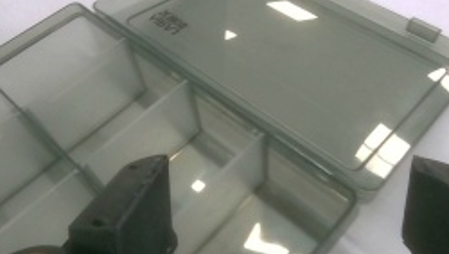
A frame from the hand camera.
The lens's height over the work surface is 18 centimetres.
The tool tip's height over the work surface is 8 centimetres.
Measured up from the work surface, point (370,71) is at 0 centimetres.
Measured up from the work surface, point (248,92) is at 0 centimetres.
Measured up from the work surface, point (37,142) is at 2 centimetres.
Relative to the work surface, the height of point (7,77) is 3 centimetres.
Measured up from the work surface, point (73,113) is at 2 centimetres.
